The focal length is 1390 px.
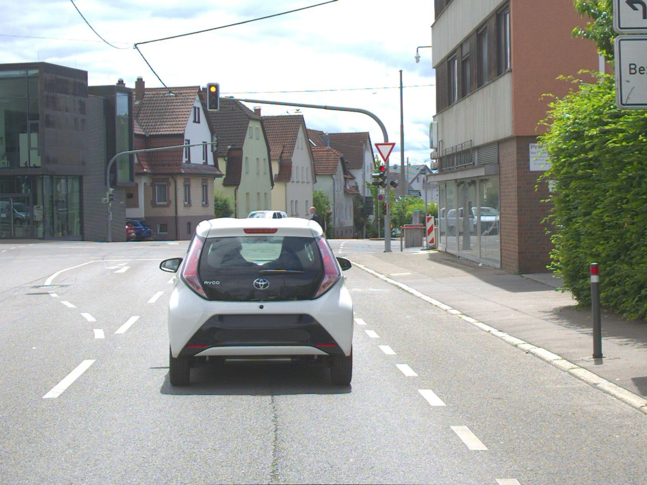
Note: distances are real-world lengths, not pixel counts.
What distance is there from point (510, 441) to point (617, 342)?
21.5 feet

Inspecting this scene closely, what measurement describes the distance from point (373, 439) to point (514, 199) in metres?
23.8

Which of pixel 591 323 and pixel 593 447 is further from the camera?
pixel 591 323

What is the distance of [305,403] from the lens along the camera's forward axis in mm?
11131

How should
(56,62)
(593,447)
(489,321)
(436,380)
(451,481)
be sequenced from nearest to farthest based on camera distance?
(451,481), (593,447), (436,380), (489,321), (56,62)

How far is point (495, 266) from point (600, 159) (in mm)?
15784

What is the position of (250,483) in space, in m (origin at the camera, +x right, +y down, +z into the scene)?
(-0.41, 1.35, 7.80)

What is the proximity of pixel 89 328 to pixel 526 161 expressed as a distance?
575 inches

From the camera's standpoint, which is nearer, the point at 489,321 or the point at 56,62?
the point at 489,321

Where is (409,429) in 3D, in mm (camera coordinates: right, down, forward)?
(611, 1315, 9810)

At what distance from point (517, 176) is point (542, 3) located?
417cm

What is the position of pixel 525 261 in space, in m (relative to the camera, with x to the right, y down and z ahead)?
(4.49, 0.41, 30.87)

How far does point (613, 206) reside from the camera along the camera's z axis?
1797 centimetres

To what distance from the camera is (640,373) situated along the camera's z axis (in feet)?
41.4

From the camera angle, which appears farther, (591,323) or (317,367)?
(591,323)

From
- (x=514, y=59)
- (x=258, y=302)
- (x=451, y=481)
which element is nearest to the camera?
(x=451, y=481)

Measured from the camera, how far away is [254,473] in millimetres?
8154

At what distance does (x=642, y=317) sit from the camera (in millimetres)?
17849

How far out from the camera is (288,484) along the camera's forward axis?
7780 millimetres

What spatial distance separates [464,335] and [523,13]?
14.3m

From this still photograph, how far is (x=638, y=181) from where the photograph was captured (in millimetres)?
16609

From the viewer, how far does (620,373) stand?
499 inches

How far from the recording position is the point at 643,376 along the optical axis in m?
12.8
